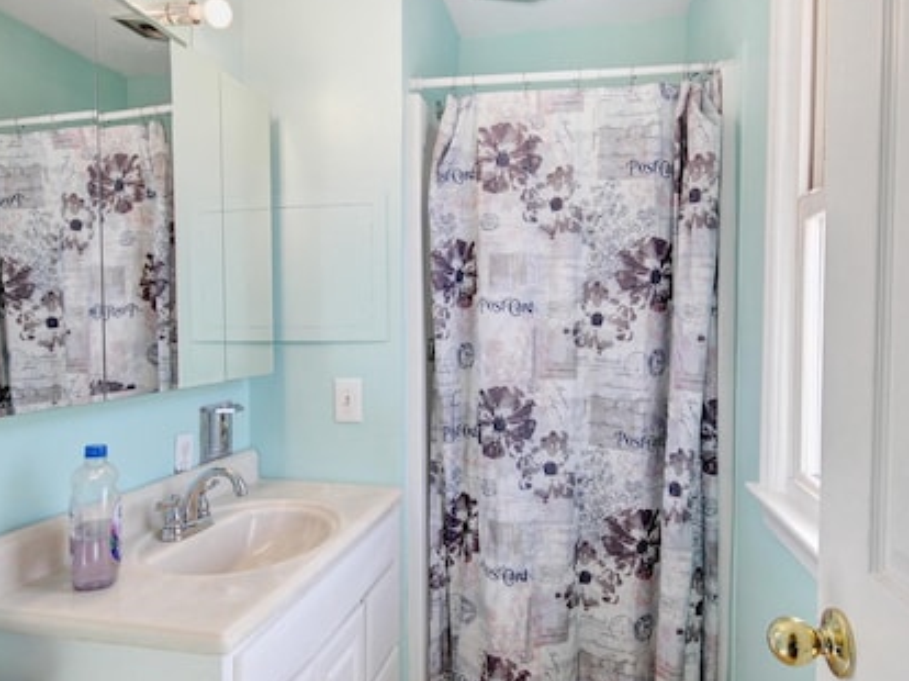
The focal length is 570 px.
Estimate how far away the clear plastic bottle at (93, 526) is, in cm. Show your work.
Edges: (94, 443), (93, 591)
True size ≈ 28.0 cm
Size in the image = √((94 - 93)² + (591 - 443)²) = 148 px
Distance from the camera = focal length × true size / size in the image = 570 × 28.0 / 148 = 107.8 cm
